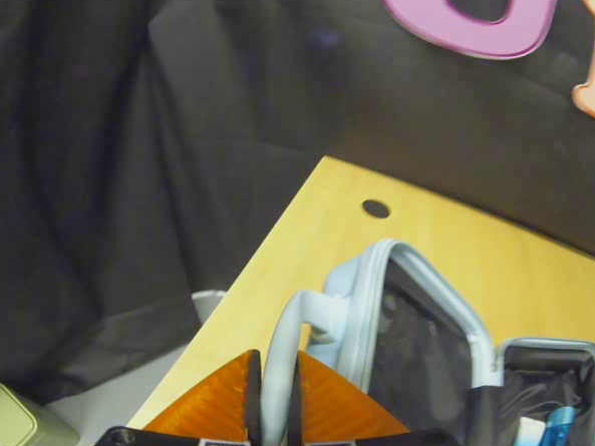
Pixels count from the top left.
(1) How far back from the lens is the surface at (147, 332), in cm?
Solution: around 80.6 cm
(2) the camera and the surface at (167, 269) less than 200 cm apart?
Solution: yep
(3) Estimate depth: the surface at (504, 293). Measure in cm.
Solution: around 43.8 cm
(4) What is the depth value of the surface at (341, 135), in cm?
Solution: around 59.9 cm
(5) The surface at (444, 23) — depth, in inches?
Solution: around 14.9 in
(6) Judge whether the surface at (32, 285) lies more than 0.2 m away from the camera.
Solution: yep
